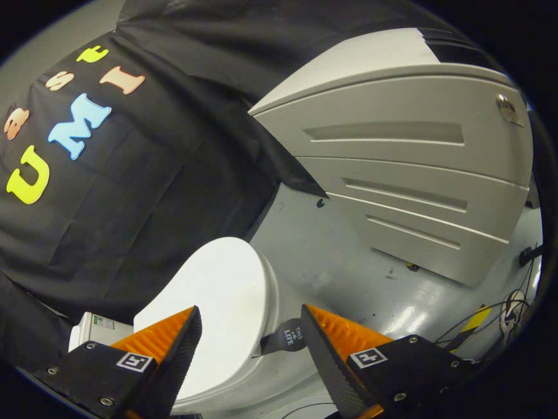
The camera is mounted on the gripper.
Estimate the real-world distance between the dark strap tag at pixel (288, 335) and the white cistern at pixel (95, 329).
a) 0.501 metres
b) 0.744 metres

a

Tell me if pixel (365, 137) is beyond 0.48 metres from the camera.
a) No
b) Yes

a

Give me the range from the camera to the dark strap tag at pixel (288, 335).
a) 0.180 metres
b) 0.311 metres

a

Compute the depth of pixel (326, 271) in camera coordinates.
a) 0.274 metres
b) 0.423 metres
c) 0.653 metres

c

Which sits further from the lens, the grey floor at pixel (344, 272) or the white cistern at pixel (95, 329)?
a) the white cistern
b) the grey floor

b

